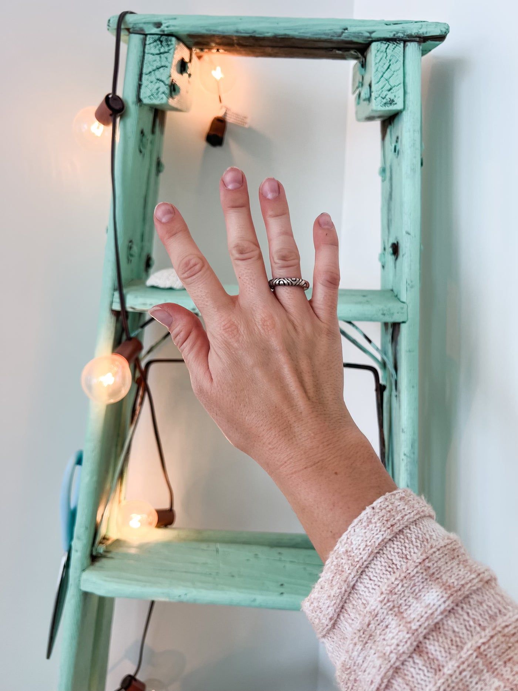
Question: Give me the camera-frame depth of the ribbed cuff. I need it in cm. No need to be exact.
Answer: 35cm.

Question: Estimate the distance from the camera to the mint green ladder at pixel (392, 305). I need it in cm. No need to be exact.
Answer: 56cm.

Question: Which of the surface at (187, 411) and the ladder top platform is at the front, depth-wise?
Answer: The ladder top platform.

